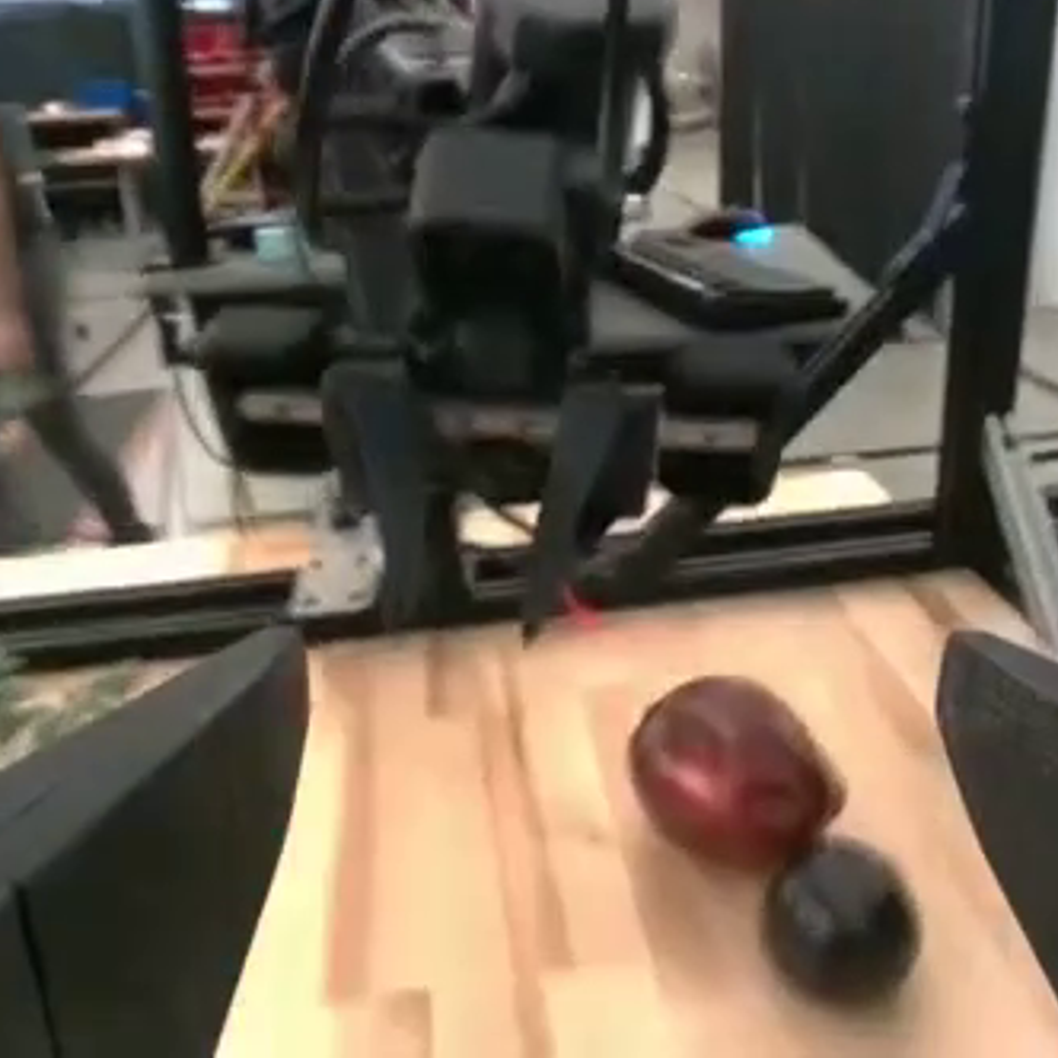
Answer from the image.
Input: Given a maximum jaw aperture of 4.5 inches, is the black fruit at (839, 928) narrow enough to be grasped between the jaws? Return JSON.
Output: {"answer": true}
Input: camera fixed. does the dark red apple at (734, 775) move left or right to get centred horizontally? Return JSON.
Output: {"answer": "left"}
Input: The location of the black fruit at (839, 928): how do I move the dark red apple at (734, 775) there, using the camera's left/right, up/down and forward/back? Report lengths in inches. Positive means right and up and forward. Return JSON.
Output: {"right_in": 1.1, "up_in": -1.6, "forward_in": -2.0}
